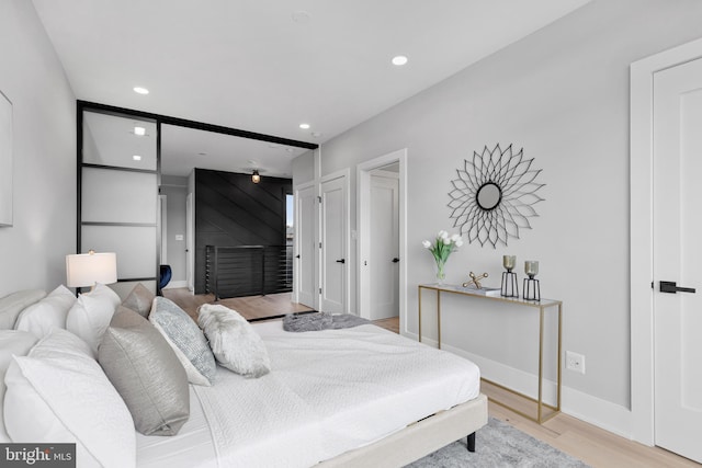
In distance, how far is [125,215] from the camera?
369cm

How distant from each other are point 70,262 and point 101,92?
191 centimetres

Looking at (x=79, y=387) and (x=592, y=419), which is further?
(x=592, y=419)

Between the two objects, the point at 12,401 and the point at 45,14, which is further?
the point at 45,14

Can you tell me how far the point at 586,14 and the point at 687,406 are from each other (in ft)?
8.01

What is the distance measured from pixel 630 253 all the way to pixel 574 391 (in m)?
1.01

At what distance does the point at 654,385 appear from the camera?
6.15ft

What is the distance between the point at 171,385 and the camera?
1.18 metres

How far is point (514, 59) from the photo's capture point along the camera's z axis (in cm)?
258

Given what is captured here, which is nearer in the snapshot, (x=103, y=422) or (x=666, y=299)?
(x=103, y=422)

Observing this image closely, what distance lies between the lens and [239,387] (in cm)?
148

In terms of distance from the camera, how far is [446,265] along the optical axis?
3.11 meters

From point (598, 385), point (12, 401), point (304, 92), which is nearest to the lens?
point (12, 401)

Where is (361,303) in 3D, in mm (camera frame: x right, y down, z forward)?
(139, 920, 4320)

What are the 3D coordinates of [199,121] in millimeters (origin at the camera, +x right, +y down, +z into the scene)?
(-1919, -1427, 4102)

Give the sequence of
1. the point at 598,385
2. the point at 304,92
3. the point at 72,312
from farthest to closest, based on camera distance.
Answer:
the point at 304,92, the point at 598,385, the point at 72,312

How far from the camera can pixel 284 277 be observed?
7266mm

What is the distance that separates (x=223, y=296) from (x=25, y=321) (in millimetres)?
5392

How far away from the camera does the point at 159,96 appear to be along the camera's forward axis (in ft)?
11.1

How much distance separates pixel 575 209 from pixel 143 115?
14.5ft

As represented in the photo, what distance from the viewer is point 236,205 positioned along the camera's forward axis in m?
7.11

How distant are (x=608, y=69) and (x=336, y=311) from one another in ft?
13.0

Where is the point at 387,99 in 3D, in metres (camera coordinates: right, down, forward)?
(0.40, -1.48, 3.57)
